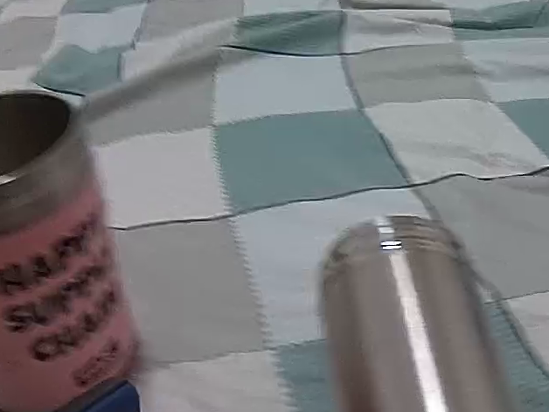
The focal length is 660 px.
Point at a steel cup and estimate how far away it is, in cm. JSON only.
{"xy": [427, 390], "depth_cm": 18.9}
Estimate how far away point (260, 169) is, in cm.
39.1
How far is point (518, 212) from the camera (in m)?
0.353
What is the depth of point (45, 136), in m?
0.239
